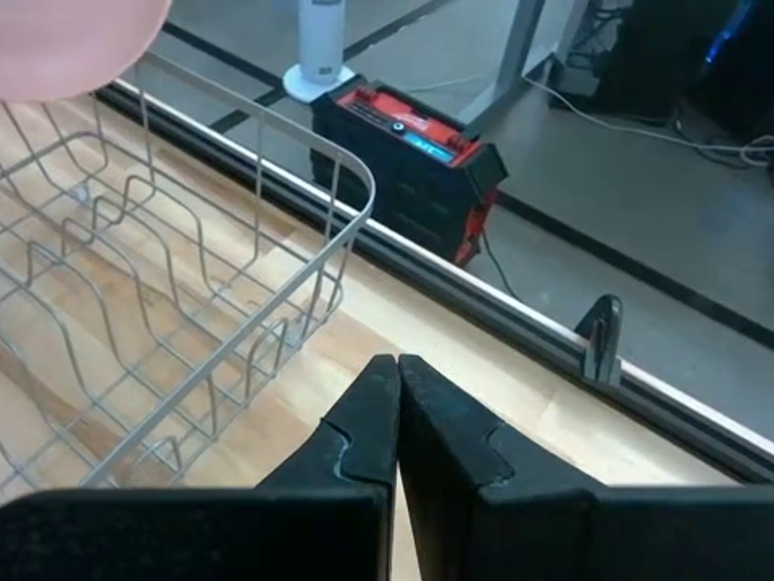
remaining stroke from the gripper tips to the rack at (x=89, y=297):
27.7 cm.
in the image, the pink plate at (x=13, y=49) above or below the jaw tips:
Above.
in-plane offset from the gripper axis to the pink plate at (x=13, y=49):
Left: 23.0 cm and up: 8.0 cm.
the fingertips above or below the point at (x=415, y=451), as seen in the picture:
Above.
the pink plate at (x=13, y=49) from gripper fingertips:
35.8 cm.
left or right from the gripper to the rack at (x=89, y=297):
Left.
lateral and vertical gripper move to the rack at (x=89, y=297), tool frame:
Left: 22.0 cm and down: 9.4 cm.
